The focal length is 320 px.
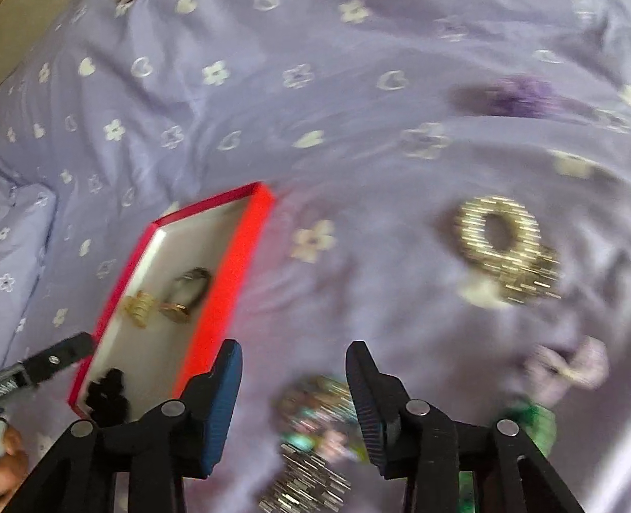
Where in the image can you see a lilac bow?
(565,370)

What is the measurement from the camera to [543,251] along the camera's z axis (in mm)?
175

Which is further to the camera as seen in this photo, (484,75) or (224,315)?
(484,75)

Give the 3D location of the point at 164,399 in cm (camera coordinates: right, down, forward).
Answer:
(-13.0, 12.6, 23.4)

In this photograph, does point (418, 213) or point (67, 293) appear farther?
point (67, 293)

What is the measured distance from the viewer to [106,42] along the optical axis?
15.07 inches

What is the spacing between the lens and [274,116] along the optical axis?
419mm

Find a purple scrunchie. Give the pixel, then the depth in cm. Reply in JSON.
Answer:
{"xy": [525, 101], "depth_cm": 23.6}

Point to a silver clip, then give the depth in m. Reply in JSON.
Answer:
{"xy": [303, 489], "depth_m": 0.147}

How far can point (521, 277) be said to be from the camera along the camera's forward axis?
176 millimetres

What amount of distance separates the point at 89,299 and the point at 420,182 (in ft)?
1.594

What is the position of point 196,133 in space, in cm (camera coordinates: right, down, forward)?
(-19.9, -21.1, 48.2)

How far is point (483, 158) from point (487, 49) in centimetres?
23.8

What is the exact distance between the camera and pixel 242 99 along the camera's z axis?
0.454 metres

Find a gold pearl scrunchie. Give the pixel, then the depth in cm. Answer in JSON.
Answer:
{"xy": [498, 237], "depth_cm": 19.7}

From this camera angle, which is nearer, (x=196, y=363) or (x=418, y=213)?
(x=196, y=363)

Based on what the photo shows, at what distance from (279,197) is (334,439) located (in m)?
0.245

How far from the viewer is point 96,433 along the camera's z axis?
0.187 feet

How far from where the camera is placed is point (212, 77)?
0.445m

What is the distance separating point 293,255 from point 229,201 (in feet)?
0.433

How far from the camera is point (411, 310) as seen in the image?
200mm
